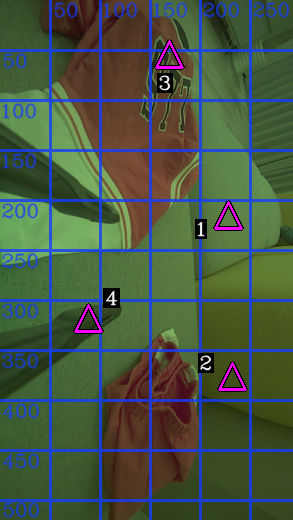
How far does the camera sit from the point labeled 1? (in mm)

640

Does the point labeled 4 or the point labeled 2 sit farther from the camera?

point labeled 2

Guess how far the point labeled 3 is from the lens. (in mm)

202

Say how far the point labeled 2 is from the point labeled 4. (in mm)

535

